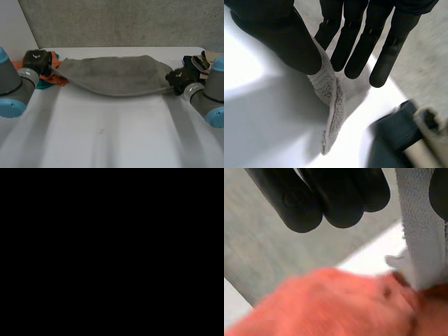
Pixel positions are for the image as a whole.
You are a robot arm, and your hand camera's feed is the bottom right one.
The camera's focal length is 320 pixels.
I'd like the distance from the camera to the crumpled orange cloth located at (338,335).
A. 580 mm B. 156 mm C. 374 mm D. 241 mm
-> D
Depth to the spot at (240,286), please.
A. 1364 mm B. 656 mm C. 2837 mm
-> B
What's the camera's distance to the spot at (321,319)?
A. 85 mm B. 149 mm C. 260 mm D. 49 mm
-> C
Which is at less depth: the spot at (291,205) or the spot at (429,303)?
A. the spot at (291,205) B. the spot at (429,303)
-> A
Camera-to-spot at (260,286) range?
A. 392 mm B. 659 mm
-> B
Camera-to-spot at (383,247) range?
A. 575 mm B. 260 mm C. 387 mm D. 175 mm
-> A
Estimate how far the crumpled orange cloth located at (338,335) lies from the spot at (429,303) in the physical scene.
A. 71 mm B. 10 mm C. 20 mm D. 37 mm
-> A
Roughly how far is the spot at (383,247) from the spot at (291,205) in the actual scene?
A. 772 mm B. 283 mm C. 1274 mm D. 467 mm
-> D
